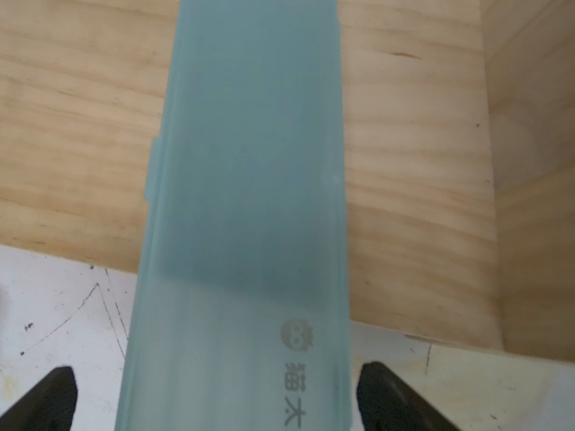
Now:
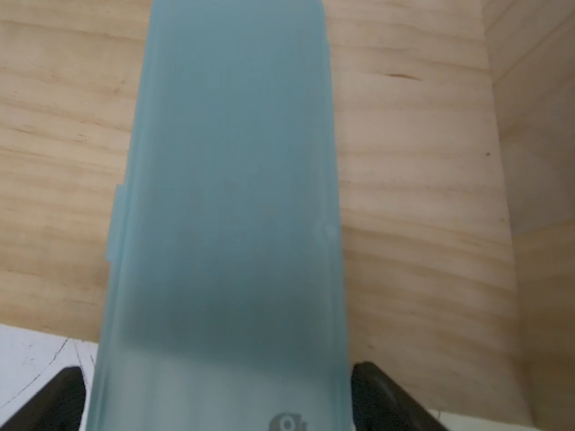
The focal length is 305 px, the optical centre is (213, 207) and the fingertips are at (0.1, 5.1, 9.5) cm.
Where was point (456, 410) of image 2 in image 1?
[439, 335]
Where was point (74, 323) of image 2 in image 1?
[113, 256]
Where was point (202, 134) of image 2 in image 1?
[226, 96]
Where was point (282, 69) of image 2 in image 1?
[296, 43]
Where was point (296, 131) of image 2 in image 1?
[307, 96]
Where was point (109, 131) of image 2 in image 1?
[142, 95]
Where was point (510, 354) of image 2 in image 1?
[488, 293]
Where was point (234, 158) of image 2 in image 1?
[253, 117]
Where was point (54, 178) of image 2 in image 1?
[93, 134]
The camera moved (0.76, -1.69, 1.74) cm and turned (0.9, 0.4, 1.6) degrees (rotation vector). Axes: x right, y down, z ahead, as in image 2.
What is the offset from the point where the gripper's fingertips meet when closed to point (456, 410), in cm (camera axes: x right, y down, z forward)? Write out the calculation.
In image 1: (439, 335)
Lens distortion: small
Without the rotation = (439, 335) rotated by (-0.9, -0.4, -1.6) degrees = (441, 334)
Shift in y = 334 - 410 = -76 px
Pixels from centre = 334 - 207 = 127 px
Depth = (focal length · move down - pixels from centre · move ahead) / shift = (305 · (-1.69) - 127 · 1.74) / (-76) = (-515.45 - 220.98) / (-76) = -736.43 / (-76) = 9.7 cm
Right of the camera ≈ 7.8 cm
Down from the camera ≈ 6.0 cm
From the fingertips = (right, down, depth) - fingertips = (7.8, 6.0, 9.7) - (0.1, 5.1, 9.5) = (7.7, 0.9, 0.2) cm
Between the fingers? no
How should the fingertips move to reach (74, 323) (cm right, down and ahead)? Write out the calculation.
In image 1: (113, 256)
Lens distortion: small
Without the rotation = (113, 256) rotated by (-0.9, -0.4, -1.6) degrees = (112, 264)
Shift in y = 264 - 323 = -59 px
Pixels from centre = 264 - 207 = 57 px
Depth = (focal length · move down - pixels from centre · move ahead) / shift = (305 · (-1.69) - 57 · 1.74) / (-59) = (-515.45 - 99.18) / (-59) = -614.63 / (-59) = 10.4 cm
Right of the camera ≈ -4.8 cm
Down from the camera ≈ 3.7 cm
From the fingertips = (right, down, depth) - fingertips = (-4.8, 3.7, 10.4) - (0.1, 5.1, 9.5) = (-4.9, -1.4, 0.9) cm
Between the fingers? maybe
